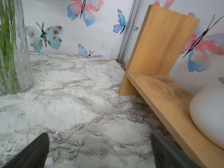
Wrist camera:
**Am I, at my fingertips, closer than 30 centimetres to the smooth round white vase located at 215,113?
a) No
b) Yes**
b)

